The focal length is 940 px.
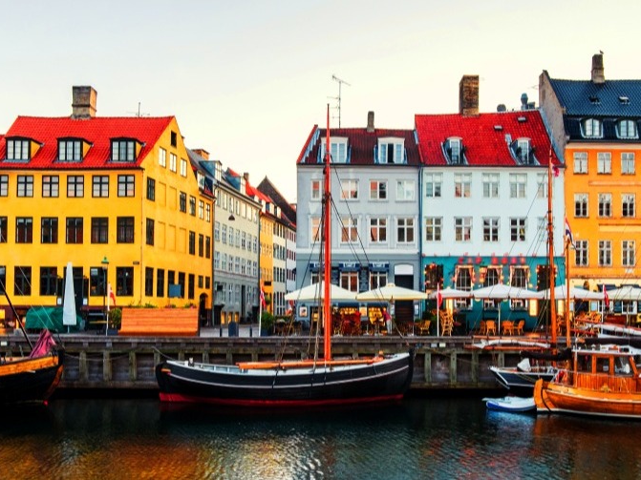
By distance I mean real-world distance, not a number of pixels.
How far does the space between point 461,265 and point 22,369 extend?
28035 millimetres

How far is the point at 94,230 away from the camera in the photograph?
5679cm

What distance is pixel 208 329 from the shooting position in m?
55.6

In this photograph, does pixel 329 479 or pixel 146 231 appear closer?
pixel 329 479

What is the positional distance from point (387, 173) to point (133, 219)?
1543 cm

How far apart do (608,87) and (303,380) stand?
1306 inches

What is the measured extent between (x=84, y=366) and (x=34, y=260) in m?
16.7

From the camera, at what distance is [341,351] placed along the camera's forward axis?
4165cm

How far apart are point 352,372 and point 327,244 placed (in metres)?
5.82

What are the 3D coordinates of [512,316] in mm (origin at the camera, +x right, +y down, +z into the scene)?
(10971, 4367, 53693)

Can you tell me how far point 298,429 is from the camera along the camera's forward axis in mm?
32751

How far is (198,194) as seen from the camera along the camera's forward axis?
67822mm

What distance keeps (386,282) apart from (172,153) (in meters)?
16.9

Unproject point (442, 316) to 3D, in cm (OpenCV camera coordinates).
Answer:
(600, 375, 4617)

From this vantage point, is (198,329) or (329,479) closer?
(329,479)

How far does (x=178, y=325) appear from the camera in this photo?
142 feet

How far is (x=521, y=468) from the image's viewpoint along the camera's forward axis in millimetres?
26654

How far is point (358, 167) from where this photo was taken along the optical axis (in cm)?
5633

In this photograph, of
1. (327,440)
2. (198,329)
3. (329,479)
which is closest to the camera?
(329,479)

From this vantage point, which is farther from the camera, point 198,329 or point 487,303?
point 487,303

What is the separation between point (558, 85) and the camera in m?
59.6

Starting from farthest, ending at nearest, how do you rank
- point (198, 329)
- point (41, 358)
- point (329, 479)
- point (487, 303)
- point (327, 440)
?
point (487, 303) > point (198, 329) > point (41, 358) > point (327, 440) > point (329, 479)

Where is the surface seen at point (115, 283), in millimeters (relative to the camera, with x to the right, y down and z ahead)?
(-12121, 2595, 56127)
